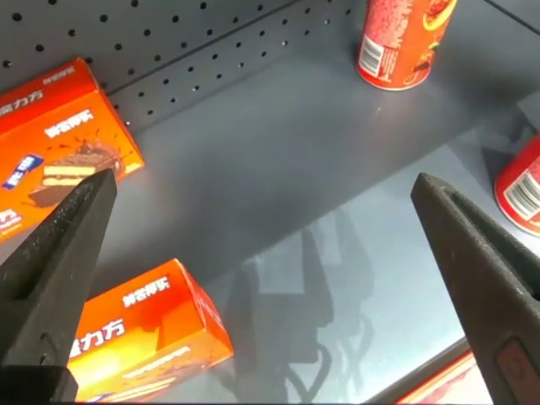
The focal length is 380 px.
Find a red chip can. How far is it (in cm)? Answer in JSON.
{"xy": [409, 14], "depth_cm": 29.4}
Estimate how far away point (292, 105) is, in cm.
36.3
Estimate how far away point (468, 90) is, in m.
0.35
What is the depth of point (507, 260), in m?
0.09
